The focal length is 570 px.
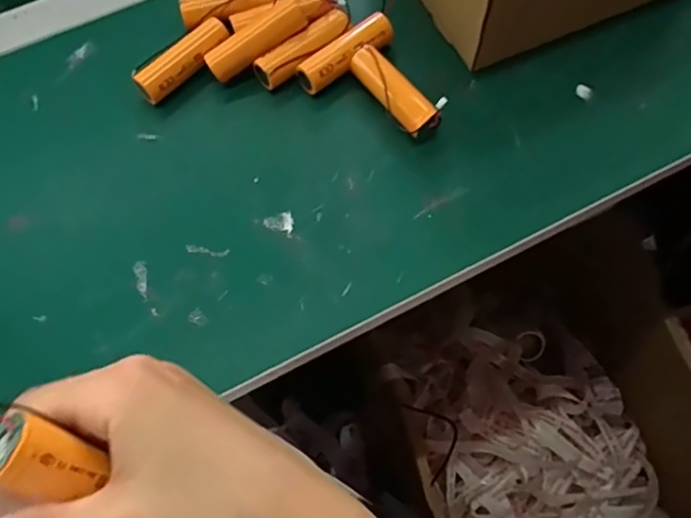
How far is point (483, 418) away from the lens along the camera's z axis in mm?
807

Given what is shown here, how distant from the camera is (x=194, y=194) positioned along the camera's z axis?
0.363 metres

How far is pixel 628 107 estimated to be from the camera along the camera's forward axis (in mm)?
379

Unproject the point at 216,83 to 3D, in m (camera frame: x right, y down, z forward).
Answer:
(-0.089, -0.121, 0.391)

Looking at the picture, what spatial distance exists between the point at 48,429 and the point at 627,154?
13.84 inches

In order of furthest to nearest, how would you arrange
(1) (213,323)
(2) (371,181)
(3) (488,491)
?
1. (3) (488,491)
2. (2) (371,181)
3. (1) (213,323)

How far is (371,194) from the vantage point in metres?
0.360

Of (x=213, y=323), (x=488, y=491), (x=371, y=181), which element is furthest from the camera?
(x=488, y=491)

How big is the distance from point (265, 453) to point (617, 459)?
2.555ft

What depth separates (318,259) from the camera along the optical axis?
0.344 m

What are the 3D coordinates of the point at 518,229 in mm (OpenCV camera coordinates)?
(105, -18, 347)

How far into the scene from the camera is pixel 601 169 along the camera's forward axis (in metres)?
0.363

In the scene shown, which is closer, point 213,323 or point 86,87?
point 213,323

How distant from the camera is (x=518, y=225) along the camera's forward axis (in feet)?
1.143

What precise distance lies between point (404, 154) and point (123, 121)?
0.620ft

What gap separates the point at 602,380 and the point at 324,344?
0.663 meters

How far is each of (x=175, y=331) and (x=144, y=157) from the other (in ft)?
0.403

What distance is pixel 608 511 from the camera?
0.797 metres

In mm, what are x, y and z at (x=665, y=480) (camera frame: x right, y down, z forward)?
(473, 328, 854)

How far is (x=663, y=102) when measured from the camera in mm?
381

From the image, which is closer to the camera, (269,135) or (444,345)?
(269,135)

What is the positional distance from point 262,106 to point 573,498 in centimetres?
67.6
